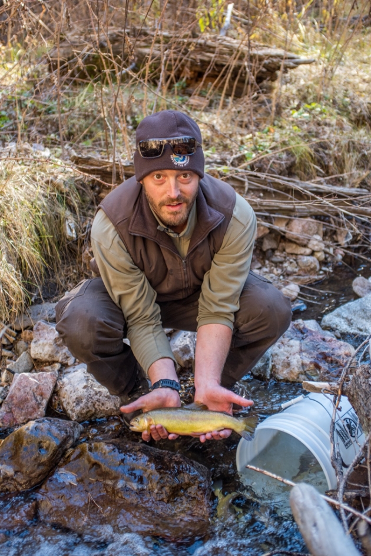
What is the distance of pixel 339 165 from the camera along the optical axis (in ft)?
19.9

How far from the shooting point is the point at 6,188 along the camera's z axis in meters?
4.35

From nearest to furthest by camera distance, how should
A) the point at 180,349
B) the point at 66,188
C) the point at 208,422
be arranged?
the point at 208,422 → the point at 180,349 → the point at 66,188

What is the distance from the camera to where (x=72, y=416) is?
3.49 m

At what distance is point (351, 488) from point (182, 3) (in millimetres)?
6223

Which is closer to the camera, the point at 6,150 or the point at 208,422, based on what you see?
the point at 208,422

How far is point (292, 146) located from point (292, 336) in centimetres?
219

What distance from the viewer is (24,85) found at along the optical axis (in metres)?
6.18

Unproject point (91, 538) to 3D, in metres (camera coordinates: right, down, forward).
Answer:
(-0.48, 1.34, 2.56)

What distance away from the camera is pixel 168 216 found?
9.30 feet

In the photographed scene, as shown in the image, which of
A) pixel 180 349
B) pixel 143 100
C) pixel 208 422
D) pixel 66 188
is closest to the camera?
pixel 208 422

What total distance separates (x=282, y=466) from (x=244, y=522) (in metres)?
0.60

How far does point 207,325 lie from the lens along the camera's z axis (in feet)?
9.78

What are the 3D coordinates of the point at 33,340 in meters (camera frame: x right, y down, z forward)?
(-1.23, 0.51, 4.03)

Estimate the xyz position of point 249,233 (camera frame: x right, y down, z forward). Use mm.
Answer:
(394, -273, 3037)

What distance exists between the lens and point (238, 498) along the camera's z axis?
279cm

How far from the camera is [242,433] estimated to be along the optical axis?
254 centimetres

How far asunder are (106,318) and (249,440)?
3.55ft

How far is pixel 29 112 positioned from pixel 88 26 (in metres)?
1.21

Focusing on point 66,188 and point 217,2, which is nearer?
point 66,188

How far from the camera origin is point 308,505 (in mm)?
1593

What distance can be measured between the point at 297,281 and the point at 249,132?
2.12 meters

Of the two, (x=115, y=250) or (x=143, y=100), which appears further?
(x=143, y=100)
